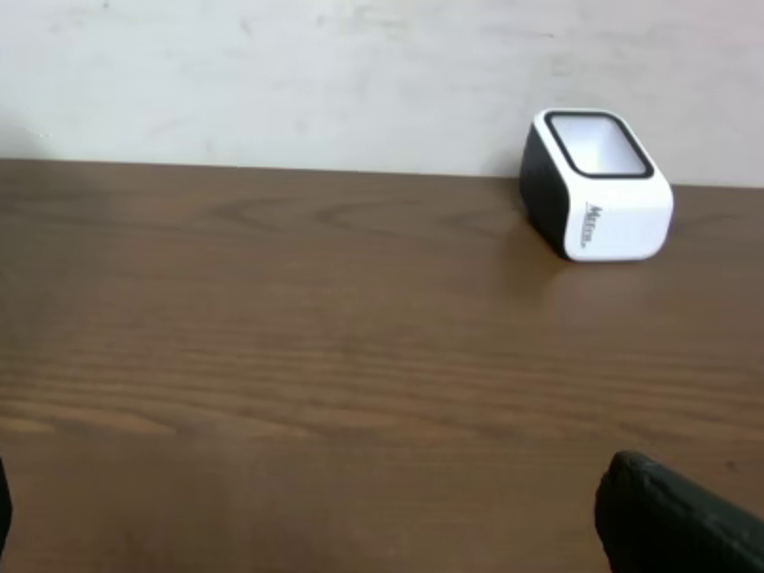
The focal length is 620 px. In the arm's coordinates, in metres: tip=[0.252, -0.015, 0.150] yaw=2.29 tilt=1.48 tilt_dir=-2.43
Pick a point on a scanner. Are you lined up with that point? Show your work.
Scanner: pixel (600, 186)
Where the gripper would land if lowered straight down: below the picture
Offset right in the picture ≈ 0.231 m
Offset up in the picture ≈ 0.365 m
Picture right, in the arm's axes = (cos(yaw), sin(yaw)) = (cos(2.29), sin(2.29)) = (-0.659, 0.752)
Picture up, in the arm's axes = (-sin(yaw), cos(yaw)) = (-0.752, -0.659)
Move = offset right × picture right + offset up × picture up = 0.231 × (-0.659, 0.752) + 0.365 × (-0.752, -0.659) = (-0.427, -0.067) m
New position = tip + move = (0.252, -0.015) + (-0.427, -0.067) = (-0.175, -0.082) m
Length of the move = √((-0.427)² + (-0.067)²) = 0.432 m
Lined up (within 0.02 m)? 0.432 ≥ 0.02, so no
